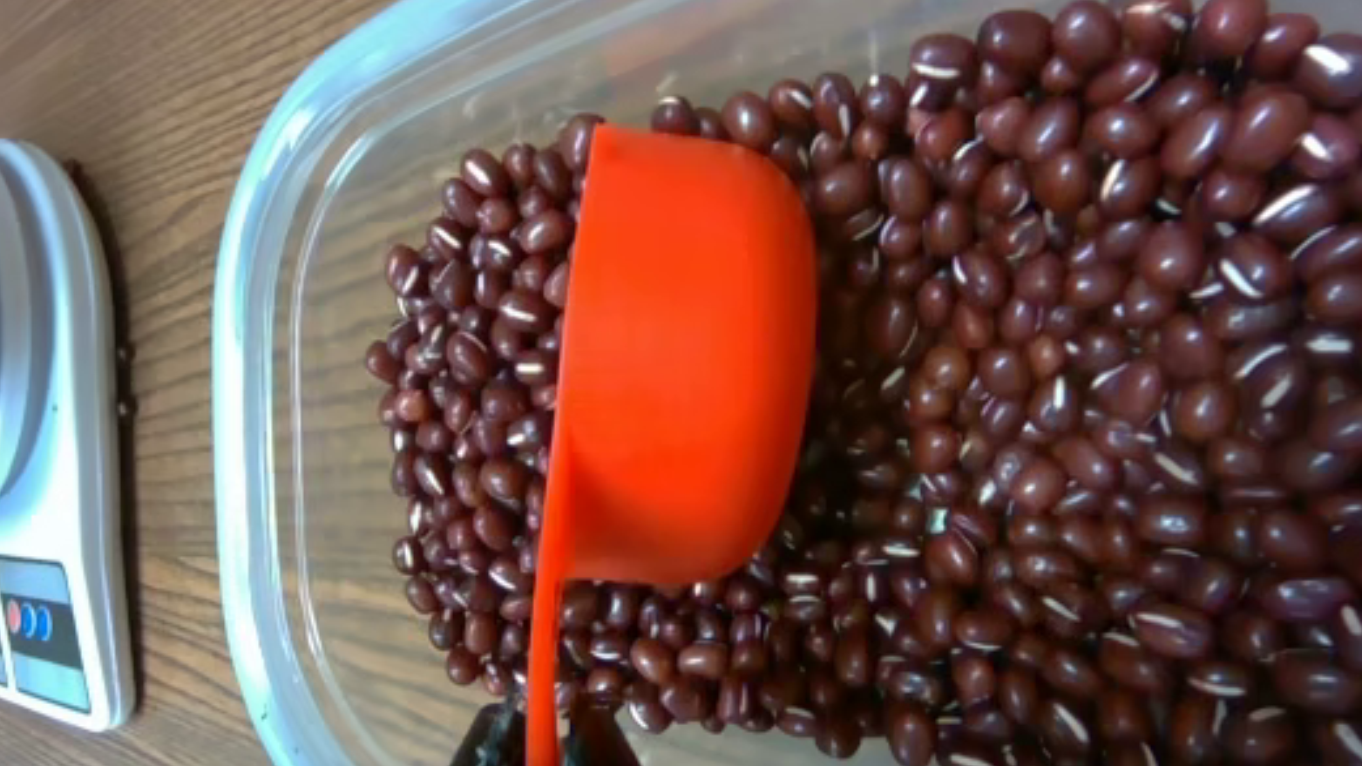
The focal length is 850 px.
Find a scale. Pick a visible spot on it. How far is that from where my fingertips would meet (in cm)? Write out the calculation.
Where the fingertips would meet: at (566, 749), depth ~ 9.5 cm
Scale: at (19, 508), depth ~ 30.6 cm
Forward = object depth - fingertip depth = 30.6 - 9.5 = 21.1 cm
Right of the fingertips ~ -19.9 cm
Down from the fingertips ~ -0.9 cm
Distance = sqrt(forward**2 + right**2 + down**2) = sqrt(21.1**2 + (-19.9)**2 + (-0.9)**2) = 29.0 cm
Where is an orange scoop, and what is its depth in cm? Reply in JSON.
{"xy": [688, 309], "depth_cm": 9.8}
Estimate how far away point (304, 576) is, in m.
0.24
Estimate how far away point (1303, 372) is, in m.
0.09
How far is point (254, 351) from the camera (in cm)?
13.2
